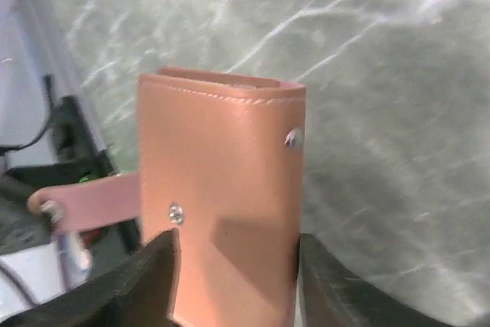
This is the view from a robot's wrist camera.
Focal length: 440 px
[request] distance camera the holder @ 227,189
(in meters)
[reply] 0.141
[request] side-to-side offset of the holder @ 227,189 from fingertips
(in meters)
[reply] 0.003 left
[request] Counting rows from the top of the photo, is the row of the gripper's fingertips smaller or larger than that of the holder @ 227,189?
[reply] larger
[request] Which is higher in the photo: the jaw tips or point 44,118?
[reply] point 44,118
